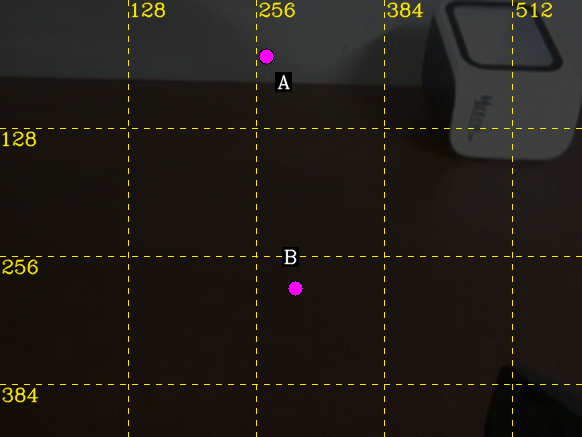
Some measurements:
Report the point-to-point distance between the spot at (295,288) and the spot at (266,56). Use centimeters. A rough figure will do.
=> Measured in 3D, the distance from the spot at (295,288) to the spot at (266,56) is 30 cm.
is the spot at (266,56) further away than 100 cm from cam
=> no
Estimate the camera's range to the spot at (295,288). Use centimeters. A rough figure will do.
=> The z-distance from the camera to the spot at (295,288) is 39 cm.
